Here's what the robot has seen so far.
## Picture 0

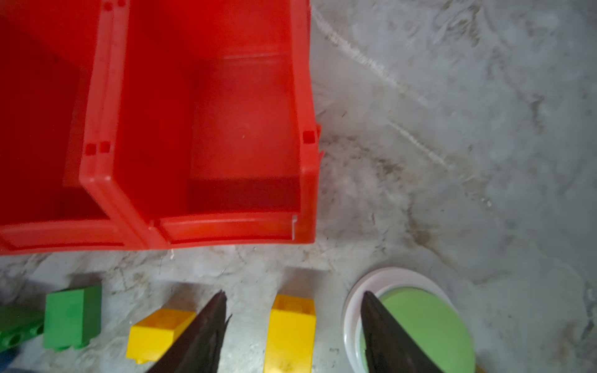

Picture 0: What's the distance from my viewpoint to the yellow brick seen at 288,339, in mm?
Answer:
143 millimeters
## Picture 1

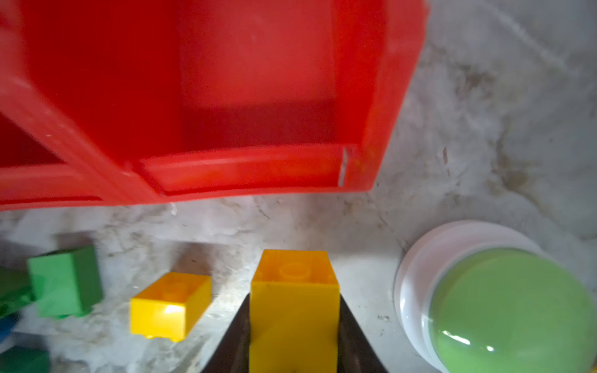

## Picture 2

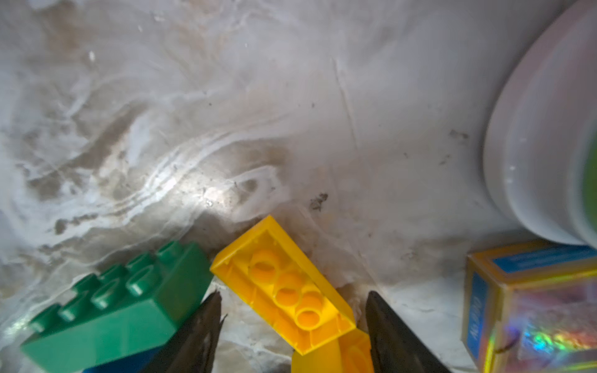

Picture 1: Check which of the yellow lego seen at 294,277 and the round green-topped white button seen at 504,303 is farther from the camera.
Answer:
The round green-topped white button
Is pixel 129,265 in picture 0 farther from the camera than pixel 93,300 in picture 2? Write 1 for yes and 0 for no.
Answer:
1
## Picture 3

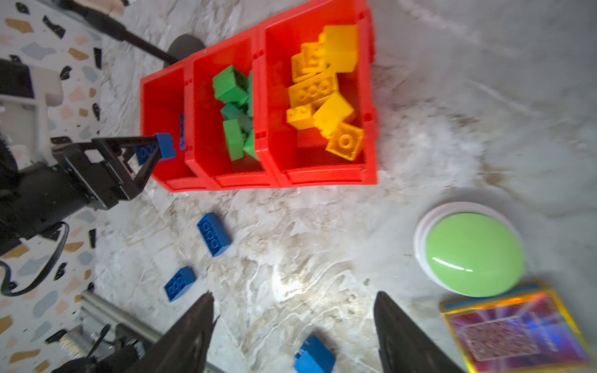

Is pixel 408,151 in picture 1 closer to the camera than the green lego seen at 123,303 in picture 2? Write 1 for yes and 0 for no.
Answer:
0
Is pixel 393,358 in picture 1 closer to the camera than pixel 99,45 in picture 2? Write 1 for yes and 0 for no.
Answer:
0
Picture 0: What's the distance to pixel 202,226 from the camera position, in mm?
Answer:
142 millimeters
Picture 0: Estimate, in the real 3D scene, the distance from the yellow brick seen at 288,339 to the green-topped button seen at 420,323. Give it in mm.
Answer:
87 millimeters
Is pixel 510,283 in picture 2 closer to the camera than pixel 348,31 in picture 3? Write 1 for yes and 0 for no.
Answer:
1
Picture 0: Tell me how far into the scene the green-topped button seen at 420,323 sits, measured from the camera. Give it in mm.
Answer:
136 millimeters
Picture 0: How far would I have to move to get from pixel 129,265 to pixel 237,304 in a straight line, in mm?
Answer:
102 millimeters
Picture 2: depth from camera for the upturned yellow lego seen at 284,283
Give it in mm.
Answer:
91 millimeters
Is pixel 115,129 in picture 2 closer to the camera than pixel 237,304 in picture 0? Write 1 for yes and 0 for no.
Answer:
1
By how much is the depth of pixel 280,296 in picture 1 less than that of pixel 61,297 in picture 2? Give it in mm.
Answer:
39 millimeters
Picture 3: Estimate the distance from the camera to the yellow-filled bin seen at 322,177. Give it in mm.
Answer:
248 millimeters
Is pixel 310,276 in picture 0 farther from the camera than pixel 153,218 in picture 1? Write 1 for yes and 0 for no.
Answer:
1
